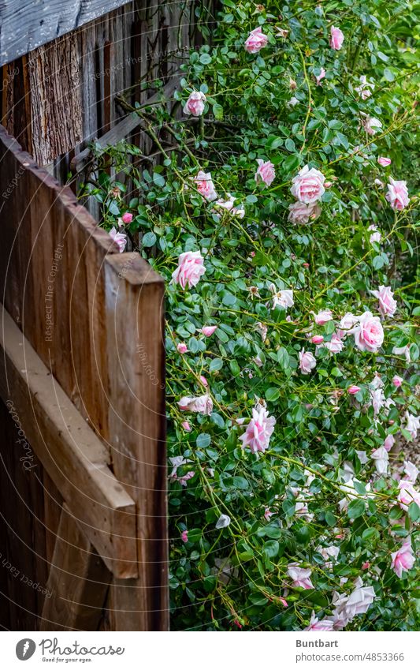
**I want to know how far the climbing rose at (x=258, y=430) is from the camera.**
Around 2.38 meters

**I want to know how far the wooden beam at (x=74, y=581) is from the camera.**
Around 1.95 meters

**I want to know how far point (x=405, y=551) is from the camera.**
Around 2.53 meters

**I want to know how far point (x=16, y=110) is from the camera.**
Around 2.21 meters

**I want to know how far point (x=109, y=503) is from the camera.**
Around 1.73 meters

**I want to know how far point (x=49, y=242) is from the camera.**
Around 1.84 meters

